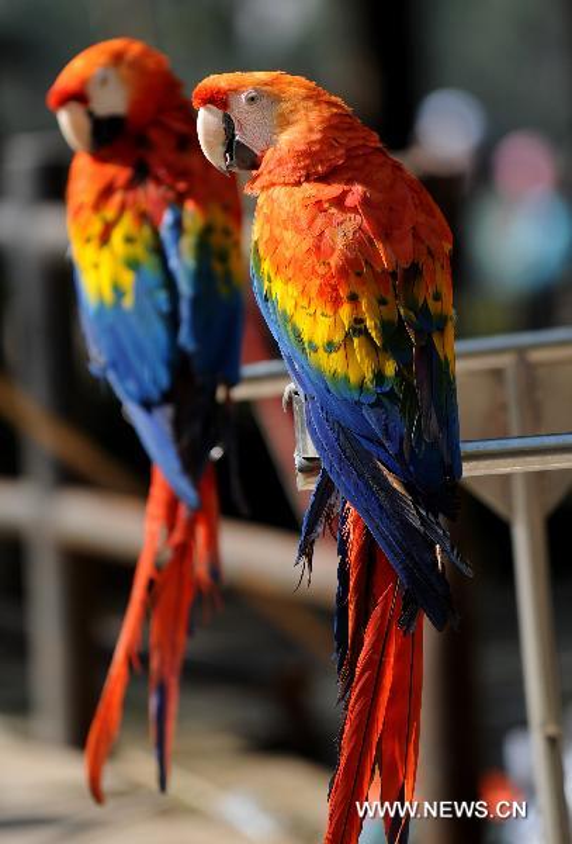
Estimate the camera's range to the parrot at pixel x=153, y=336. Use metres. 2.50 m
width of the parrot at pixel x=153, y=336, in metres? 0.16 m
What's the biggest dimension of the parrot at pixel x=153, y=336, in metres? 0.78 m
